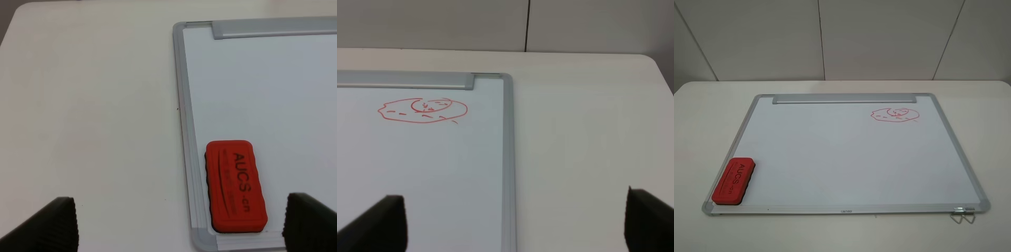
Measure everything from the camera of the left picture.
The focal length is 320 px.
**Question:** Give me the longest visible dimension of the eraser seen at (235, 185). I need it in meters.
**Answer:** Around 0.108 meters

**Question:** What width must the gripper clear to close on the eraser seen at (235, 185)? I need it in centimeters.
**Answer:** Around 5.7 centimeters

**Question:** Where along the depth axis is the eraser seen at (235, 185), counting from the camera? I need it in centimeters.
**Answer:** Around 34.8 centimeters

